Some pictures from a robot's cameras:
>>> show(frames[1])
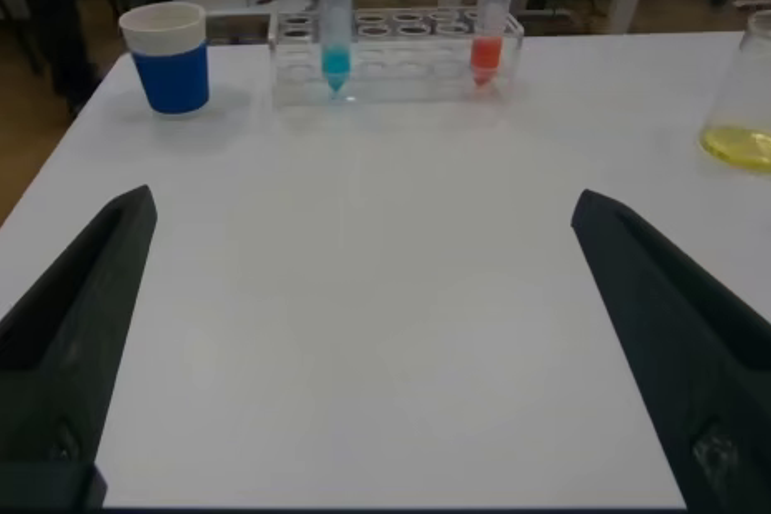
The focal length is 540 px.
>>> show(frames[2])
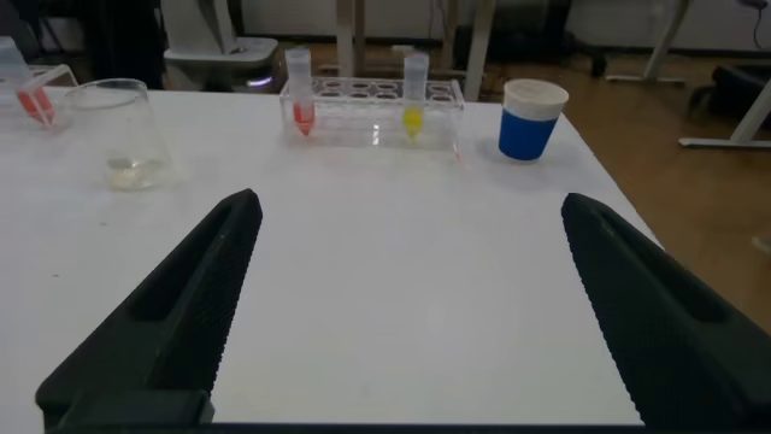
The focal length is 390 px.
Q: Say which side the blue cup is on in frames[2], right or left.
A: right
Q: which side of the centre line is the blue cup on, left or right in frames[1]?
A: left
